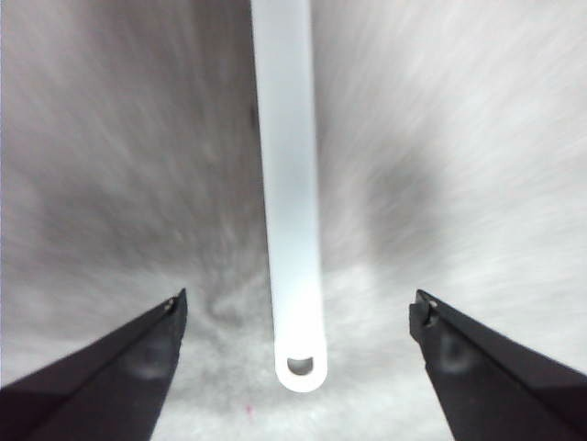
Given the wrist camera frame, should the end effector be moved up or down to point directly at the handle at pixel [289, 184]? up
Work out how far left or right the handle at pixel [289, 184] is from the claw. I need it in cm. 0.4 cm left
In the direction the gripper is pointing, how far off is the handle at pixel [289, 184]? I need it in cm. roughly 3.2 cm
